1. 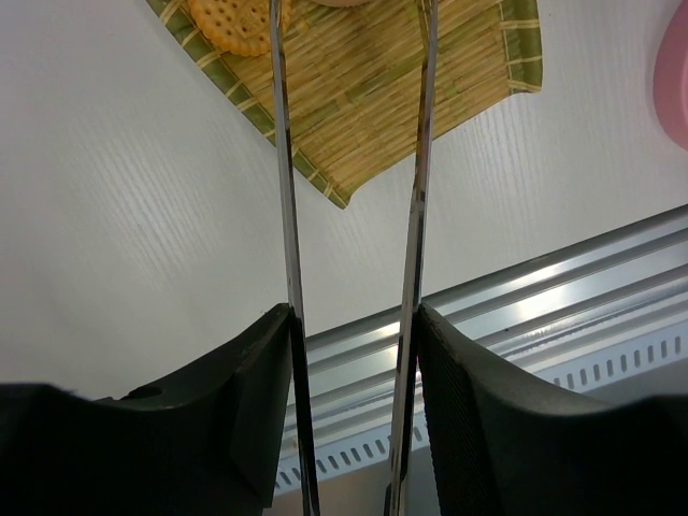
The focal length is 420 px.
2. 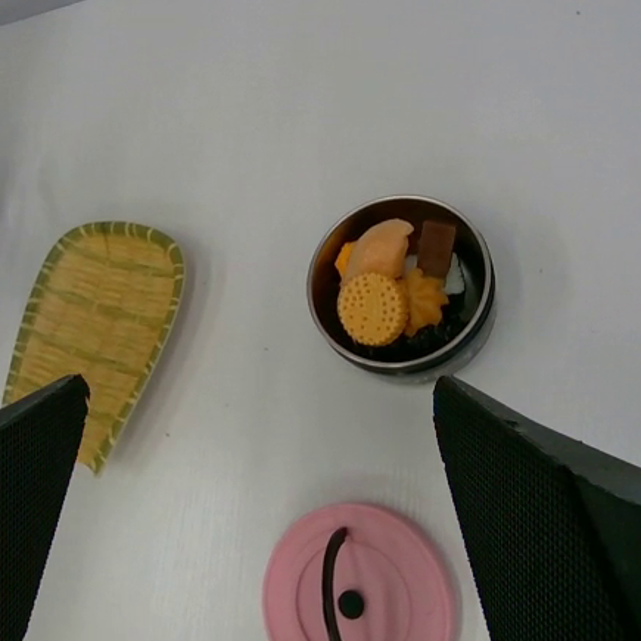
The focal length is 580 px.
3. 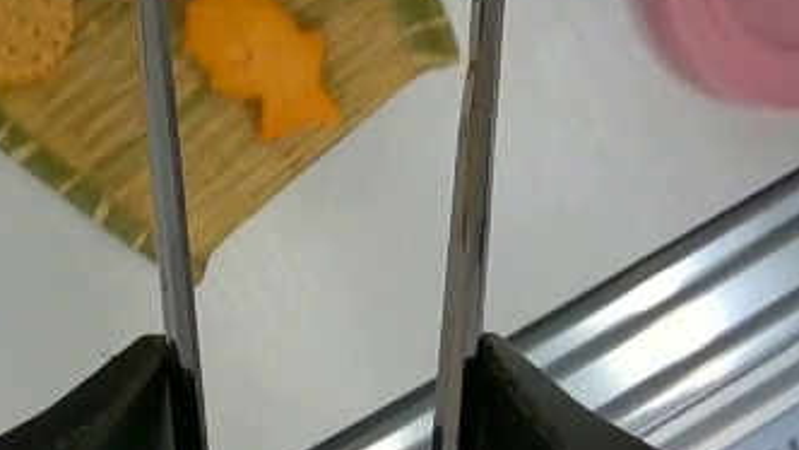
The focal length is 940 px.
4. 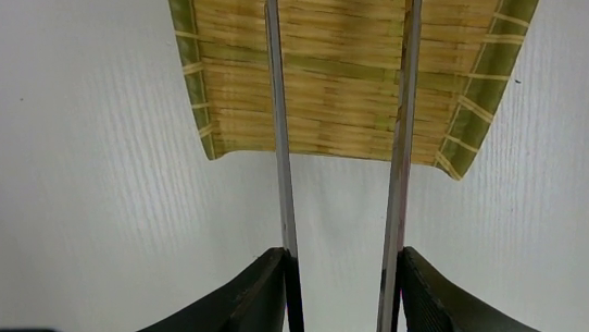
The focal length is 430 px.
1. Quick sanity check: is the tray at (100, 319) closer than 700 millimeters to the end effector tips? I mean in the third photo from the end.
yes
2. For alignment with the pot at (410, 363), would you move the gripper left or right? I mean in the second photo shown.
right
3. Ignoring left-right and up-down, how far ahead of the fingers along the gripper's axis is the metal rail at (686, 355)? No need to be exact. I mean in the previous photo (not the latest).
141 millimeters
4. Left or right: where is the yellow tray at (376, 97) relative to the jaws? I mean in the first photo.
right
